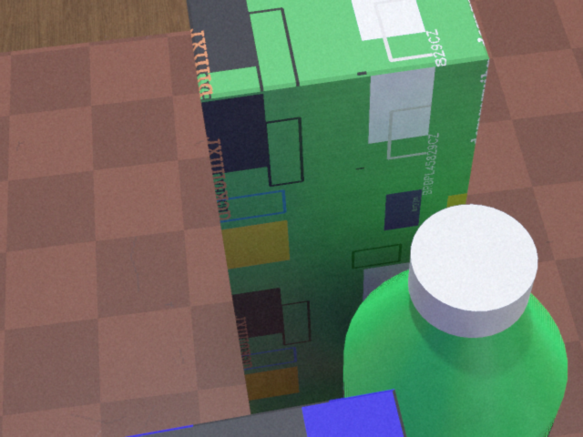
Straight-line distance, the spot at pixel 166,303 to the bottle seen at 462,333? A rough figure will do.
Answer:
8 in.
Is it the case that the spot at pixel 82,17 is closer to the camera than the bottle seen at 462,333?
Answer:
No.
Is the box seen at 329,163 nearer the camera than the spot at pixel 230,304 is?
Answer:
Yes.
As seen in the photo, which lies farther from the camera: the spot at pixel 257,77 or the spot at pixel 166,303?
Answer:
The spot at pixel 166,303.
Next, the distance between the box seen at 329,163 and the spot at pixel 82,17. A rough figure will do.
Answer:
53 in.
